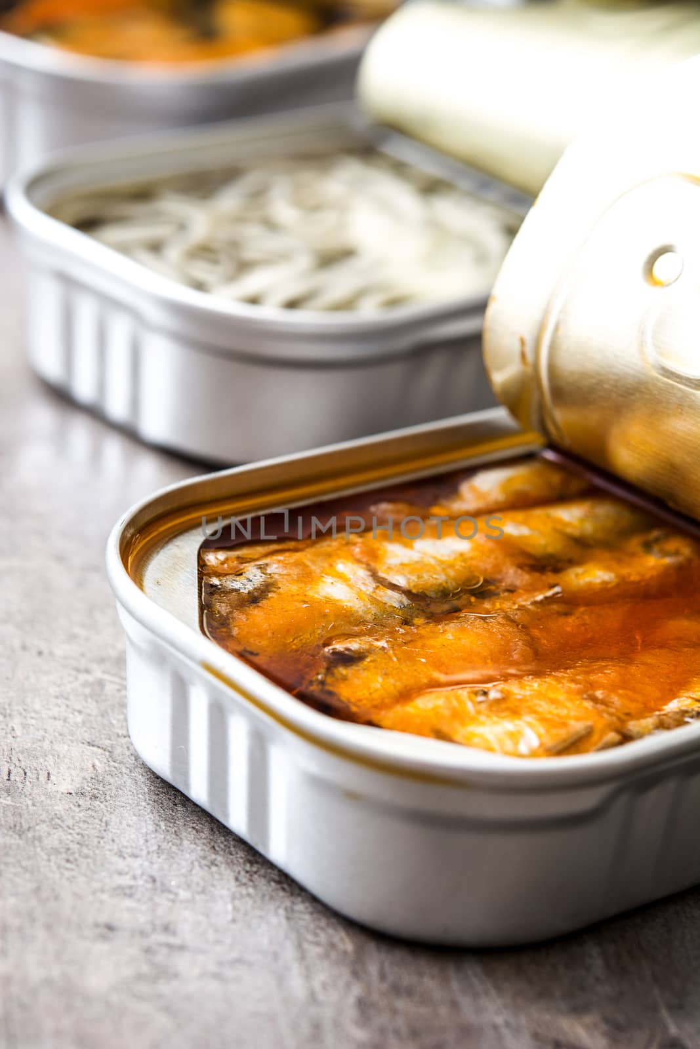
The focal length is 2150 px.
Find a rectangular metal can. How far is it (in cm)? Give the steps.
Pixel: (222, 341)
Edge pixels: (28, 270), (486, 379)
Apparent span = √((486 - 28)² + (379 - 270)²) = 471 px
Real span ≈ 8.8 cm
Distance from the camera = focal length × real span / apparent span = 2150 × 8.8 / 471 = 40.2 cm
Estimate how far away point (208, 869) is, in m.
0.31
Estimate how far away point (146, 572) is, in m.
0.33
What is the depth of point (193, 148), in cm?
47.5
